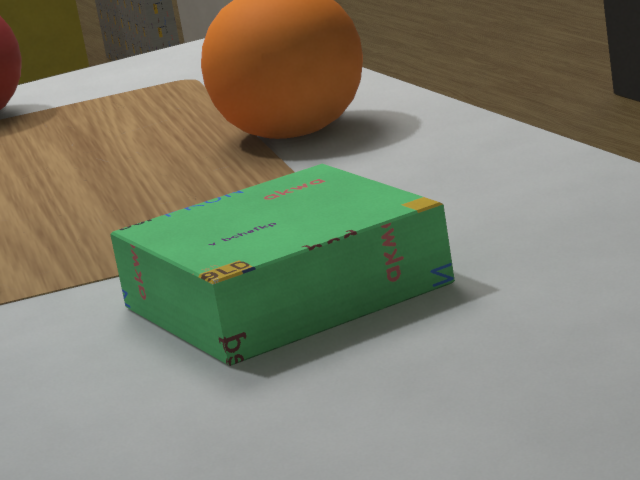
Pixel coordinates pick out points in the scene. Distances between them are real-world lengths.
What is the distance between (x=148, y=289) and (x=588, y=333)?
0.15m

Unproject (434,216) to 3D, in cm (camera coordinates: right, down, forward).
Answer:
(3.7, -0.8, 58.1)

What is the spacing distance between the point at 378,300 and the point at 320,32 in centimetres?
21.1

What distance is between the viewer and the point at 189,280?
56.0 centimetres

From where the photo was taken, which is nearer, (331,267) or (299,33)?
(331,267)

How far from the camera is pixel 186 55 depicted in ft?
3.24

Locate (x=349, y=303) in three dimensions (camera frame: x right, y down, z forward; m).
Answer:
(0.009, 0.020, 0.571)

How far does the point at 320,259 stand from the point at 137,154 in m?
0.26

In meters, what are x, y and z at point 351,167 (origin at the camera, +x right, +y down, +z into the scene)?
(0.013, -0.030, 0.735)

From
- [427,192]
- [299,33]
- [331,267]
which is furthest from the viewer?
[299,33]

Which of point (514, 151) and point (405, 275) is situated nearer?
point (405, 275)

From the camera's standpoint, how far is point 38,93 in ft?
3.15

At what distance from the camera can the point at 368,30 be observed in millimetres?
4102

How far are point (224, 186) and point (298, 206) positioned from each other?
0.14 m

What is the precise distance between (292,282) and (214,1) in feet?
6.31

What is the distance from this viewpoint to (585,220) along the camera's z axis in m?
0.63

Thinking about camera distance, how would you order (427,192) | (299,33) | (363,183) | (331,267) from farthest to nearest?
1. (299,33)
2. (427,192)
3. (363,183)
4. (331,267)

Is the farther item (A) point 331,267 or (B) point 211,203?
(B) point 211,203

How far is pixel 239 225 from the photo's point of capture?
593 mm

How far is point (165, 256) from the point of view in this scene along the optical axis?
0.57 m

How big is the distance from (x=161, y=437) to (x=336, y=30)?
294 mm

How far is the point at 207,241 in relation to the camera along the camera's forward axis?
0.58 meters

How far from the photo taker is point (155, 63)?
3.222ft
